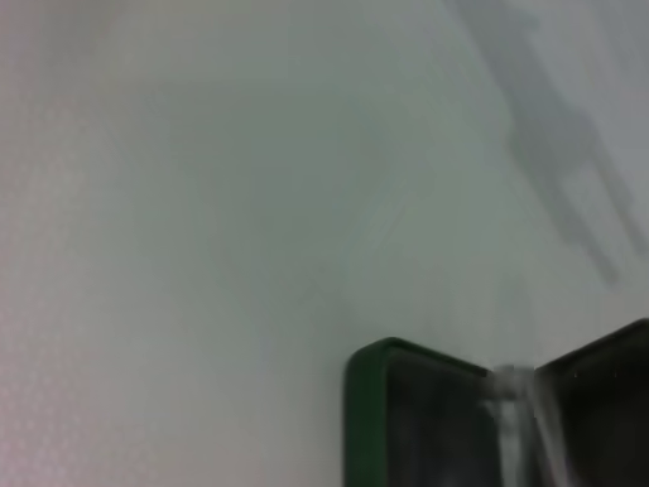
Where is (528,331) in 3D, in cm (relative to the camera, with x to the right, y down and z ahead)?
(8.0, 3.4, 29.8)

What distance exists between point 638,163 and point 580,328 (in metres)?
0.16

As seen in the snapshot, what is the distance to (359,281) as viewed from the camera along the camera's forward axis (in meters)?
0.24

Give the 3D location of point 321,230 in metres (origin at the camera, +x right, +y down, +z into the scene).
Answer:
(-0.001, -0.004, 0.239)

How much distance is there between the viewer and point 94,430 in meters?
0.17

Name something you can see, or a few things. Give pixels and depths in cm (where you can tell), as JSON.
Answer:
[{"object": "glasses", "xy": [510, 419]}, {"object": "open case", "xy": [364, 438], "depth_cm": 21.0}]

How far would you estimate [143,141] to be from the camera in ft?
0.67

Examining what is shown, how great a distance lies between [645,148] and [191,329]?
353 mm

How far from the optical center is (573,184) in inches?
14.61

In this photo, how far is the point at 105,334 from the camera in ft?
0.58

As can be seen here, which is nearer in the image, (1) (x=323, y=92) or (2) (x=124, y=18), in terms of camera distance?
(2) (x=124, y=18)

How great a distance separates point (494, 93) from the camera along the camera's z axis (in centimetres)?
34.8

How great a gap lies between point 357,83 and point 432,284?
7.8cm

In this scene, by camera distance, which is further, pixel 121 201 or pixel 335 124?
pixel 335 124

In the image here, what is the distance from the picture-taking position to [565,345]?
0.31 m

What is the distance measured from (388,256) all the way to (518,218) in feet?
0.30

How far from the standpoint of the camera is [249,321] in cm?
20.8
